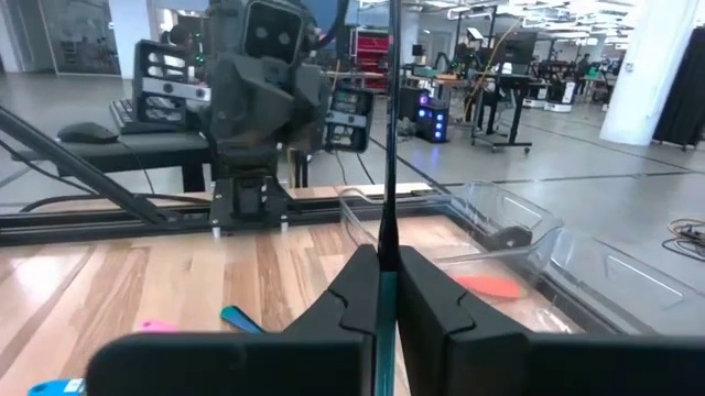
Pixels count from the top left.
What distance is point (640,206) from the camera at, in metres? 3.231 m.
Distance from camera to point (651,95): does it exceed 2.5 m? Yes.
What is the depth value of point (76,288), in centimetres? 42.5 cm.
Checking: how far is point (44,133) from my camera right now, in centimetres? 46.8 cm.
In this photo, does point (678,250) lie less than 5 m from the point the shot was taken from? Yes.
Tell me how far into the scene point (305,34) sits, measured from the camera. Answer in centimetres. 29.7 cm.
